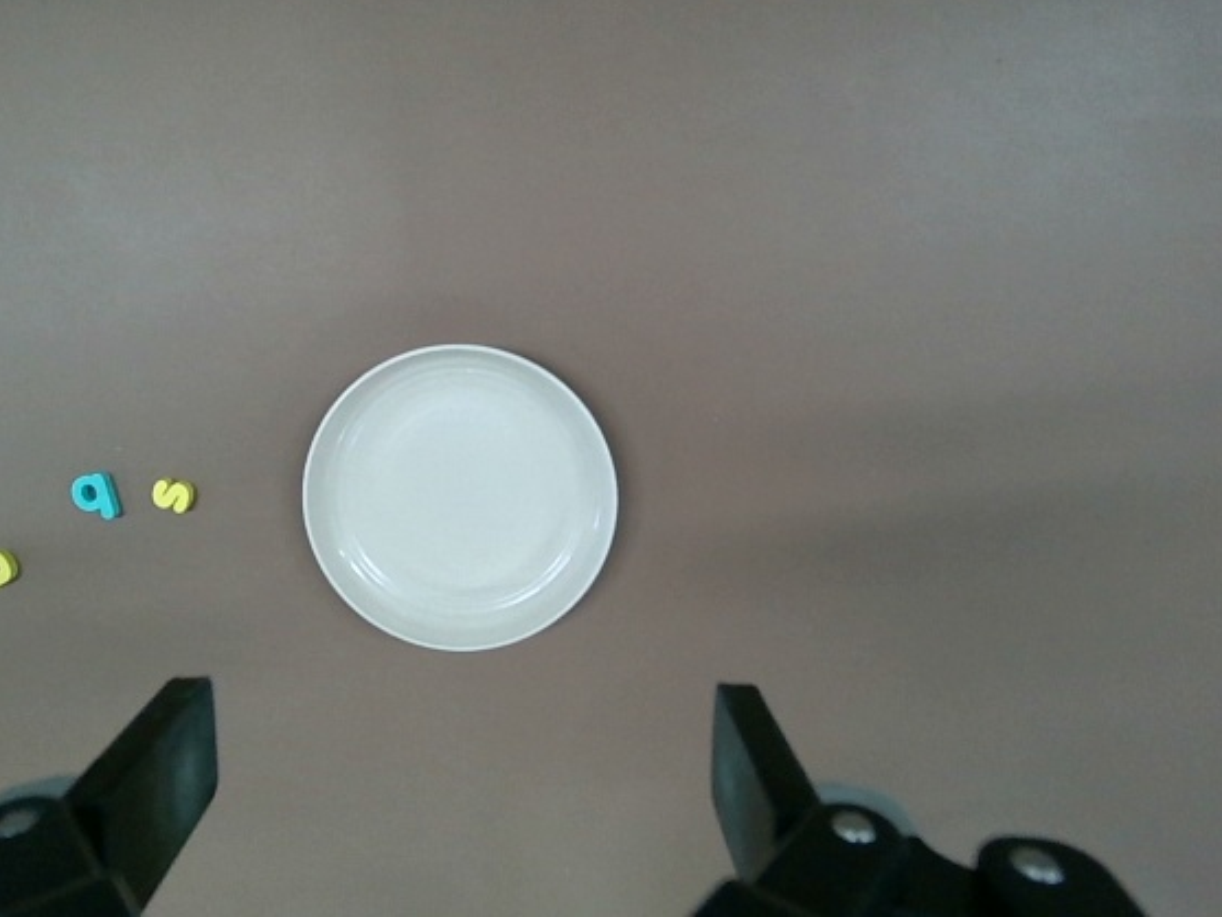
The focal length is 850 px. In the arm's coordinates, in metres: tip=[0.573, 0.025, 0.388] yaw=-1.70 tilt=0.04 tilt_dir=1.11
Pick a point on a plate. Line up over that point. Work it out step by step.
Plate: pixel (461, 490)
Spot straight below the gripper: (529, 425)
Offset right in the image: about -0.045 m
Offset up in the image: about -0.043 m
Image right, in the arm's axes = (cos(yaw), sin(yaw)) = (cos(-1.70), sin(-1.70)) = (-0.129, -0.992)
Image up, in the arm's axes = (-sin(yaw), cos(yaw)) = (0.992, -0.129)
Move = offset right * image right + offset up * image up = -0.045 * (-0.129, -0.992) + (-0.043) * (0.992, -0.129) = (-0.037, 0.050) m
New position = tip + move = (0.573, 0.025) + (-0.037, 0.050) = (0.536, 0.075) m
Length of the move = sqrt((-0.037)^2 + 0.050^2) = 0.062 m
Lined up before the move (within 0.02 m)? 0.062 >= 0.02, so no
